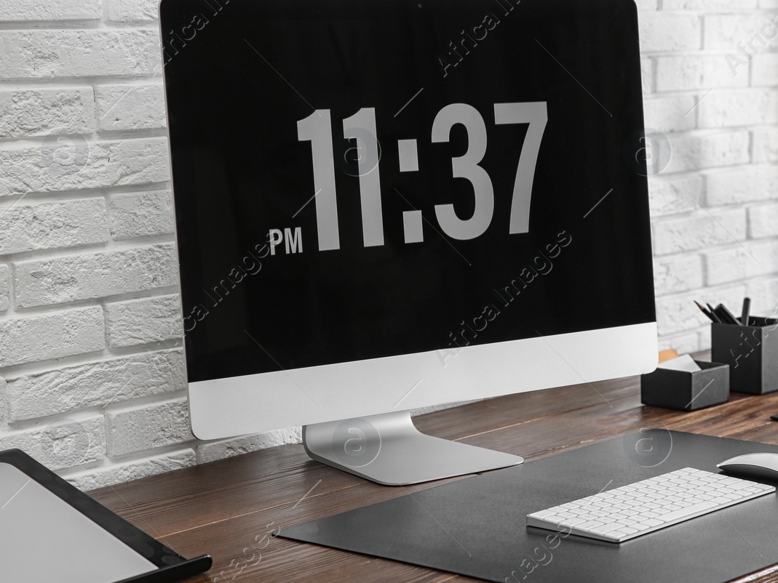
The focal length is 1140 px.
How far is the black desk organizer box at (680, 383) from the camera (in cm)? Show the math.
Edges: (640, 383), (729, 384)
Actual size ≈ 12.5 cm
Size in the image = √((729 − 640)² + (384 − 383)²) = 89 px
Distance from the camera = focal length × actual size ÷ size in the image = 1140 × 12.5 ÷ 89 = 160.1 cm
